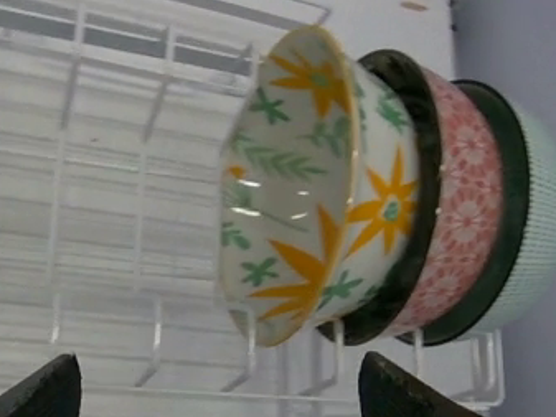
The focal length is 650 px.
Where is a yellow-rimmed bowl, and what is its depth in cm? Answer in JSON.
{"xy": [320, 152], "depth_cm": 29.0}
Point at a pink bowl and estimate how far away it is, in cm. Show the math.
Position in the image: (471, 168)
Edge pixels: (436, 319), (468, 100)
Span in pixels = √((468 - 436)² + (319 - 100)²) = 221 px
Physical span ≈ 7.9 cm
Distance = focal length · physical span / span in pixels = 650 · 7.9 / 221 = 23.2 cm
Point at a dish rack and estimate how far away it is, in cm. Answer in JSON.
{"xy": [2, 224], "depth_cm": 48.9}
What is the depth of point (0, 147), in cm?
49.6
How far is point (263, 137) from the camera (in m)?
0.29
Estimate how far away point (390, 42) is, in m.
0.66
